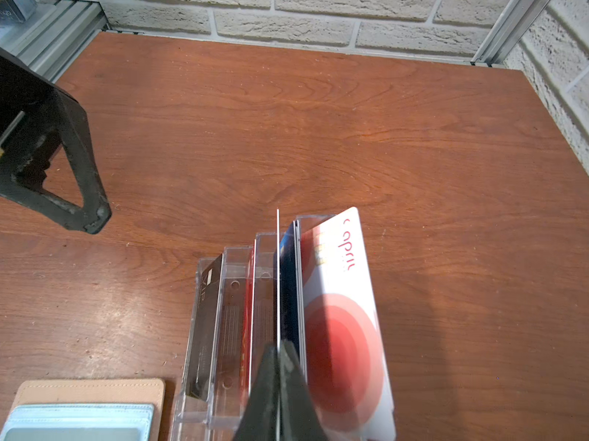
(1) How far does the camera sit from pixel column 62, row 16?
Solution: Close to 40.4cm.
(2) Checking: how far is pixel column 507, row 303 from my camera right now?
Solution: Around 24.1cm.
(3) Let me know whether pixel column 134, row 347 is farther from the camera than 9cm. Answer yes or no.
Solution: Yes
